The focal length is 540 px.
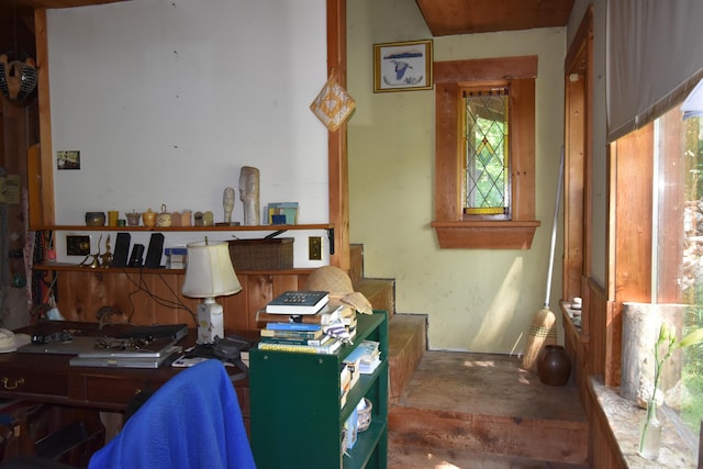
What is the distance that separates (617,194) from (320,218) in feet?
4.33

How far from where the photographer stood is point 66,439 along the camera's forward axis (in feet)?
9.07

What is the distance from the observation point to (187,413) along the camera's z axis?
1210mm

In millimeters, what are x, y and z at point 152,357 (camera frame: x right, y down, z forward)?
(-781, 482, 2121)

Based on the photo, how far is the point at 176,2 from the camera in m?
2.77

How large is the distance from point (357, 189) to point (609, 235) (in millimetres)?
2194

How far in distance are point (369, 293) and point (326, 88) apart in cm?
145

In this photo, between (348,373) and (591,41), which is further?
(591,41)

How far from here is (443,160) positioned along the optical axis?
12.9 ft

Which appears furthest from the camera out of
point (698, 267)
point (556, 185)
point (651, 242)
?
point (556, 185)

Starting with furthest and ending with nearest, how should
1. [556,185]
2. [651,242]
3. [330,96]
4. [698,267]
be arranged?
[556,185] > [330,96] > [651,242] > [698,267]

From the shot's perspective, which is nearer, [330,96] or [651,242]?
[651,242]

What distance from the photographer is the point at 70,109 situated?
296 cm

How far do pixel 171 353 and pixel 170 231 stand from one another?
30.7 inches

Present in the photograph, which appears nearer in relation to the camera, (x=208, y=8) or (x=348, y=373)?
(x=348, y=373)

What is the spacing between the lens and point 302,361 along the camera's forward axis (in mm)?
1665

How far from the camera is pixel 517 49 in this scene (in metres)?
3.81

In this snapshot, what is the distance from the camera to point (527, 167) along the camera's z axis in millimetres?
3826

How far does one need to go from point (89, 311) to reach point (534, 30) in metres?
3.38

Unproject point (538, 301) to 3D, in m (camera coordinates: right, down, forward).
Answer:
(1.34, 0.48, 3.87)

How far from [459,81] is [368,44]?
0.75 metres

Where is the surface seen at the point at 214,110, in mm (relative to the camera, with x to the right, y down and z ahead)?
(-697, -633, 2762)

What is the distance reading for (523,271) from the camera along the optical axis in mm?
3887
